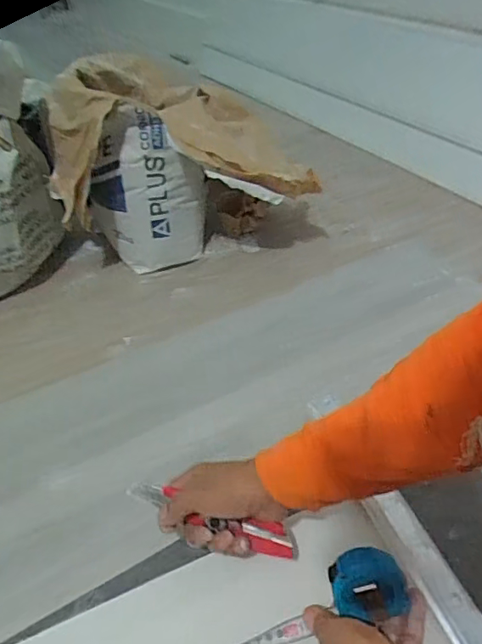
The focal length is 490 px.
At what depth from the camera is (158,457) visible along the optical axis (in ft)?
2.017

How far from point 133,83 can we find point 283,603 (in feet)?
2.785

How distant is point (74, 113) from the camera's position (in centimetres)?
72.6

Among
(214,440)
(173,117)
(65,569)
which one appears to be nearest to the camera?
(65,569)

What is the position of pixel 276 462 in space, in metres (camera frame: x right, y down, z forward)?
(0.031, 0.124, 0.436)

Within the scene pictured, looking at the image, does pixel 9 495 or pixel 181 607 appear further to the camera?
pixel 9 495

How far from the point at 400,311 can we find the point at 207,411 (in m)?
0.363

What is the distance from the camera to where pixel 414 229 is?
3.240 ft

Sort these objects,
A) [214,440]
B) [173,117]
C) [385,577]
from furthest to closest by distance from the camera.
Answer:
[173,117], [214,440], [385,577]

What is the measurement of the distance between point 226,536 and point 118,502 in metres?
0.162

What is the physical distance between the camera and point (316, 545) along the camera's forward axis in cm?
50.5

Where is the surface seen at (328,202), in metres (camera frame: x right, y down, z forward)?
(0.189, -0.256, 1.064)

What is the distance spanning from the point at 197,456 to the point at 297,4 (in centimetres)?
119.6

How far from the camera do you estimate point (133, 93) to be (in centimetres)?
91.2

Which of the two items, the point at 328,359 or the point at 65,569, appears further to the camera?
the point at 328,359

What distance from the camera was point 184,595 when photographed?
483 mm

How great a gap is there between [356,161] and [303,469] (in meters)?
0.918

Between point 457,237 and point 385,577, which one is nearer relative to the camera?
point 385,577

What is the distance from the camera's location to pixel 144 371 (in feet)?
2.257

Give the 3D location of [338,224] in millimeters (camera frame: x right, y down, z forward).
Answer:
(197, -197, 1005)

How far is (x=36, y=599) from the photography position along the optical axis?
501 millimetres

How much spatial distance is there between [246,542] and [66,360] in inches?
17.62

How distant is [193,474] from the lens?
47.4 cm
